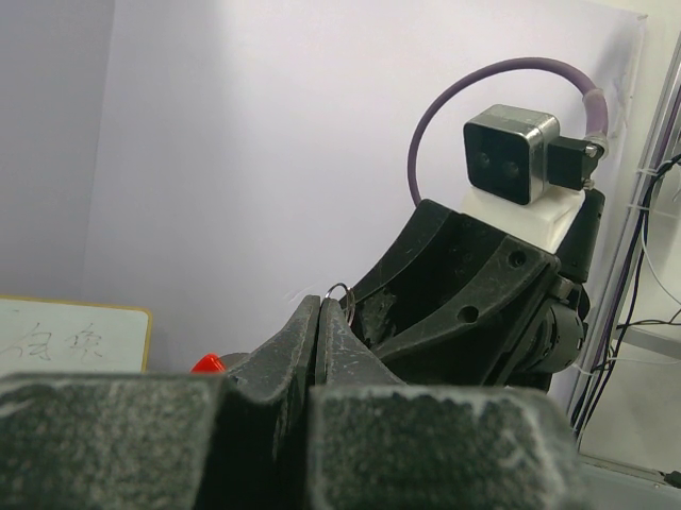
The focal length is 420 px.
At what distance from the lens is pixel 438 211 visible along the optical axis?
0.216 metres

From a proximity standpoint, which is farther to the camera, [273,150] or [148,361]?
[148,361]

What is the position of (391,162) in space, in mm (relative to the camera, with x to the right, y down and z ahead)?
(95, -177, 771)

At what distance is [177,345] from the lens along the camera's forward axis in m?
0.862

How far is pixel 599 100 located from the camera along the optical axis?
20.1cm

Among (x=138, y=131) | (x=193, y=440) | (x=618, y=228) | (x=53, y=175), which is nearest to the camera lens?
(x=193, y=440)

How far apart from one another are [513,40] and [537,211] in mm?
663

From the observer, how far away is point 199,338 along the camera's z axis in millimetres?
854

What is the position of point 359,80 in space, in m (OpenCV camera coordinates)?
(0.036, -0.327, 0.763)

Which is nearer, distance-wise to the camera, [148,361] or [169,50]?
[169,50]

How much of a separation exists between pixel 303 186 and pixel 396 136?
0.642 feet

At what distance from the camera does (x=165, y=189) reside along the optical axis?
83.1cm

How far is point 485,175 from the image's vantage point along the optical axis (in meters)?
0.221

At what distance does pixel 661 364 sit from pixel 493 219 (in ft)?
2.569

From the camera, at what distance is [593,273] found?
72.3 cm

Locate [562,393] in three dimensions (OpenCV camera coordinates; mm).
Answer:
(412, 251, 762)

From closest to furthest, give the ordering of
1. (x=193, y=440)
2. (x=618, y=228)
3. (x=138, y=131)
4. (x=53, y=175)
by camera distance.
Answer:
1. (x=193, y=440)
2. (x=618, y=228)
3. (x=53, y=175)
4. (x=138, y=131)

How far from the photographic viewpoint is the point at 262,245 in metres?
0.818

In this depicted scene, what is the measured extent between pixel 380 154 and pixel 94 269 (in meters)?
0.637

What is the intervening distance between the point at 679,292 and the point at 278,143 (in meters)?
0.757

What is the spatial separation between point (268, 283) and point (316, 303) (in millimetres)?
698

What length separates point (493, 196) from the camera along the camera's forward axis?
22.3cm
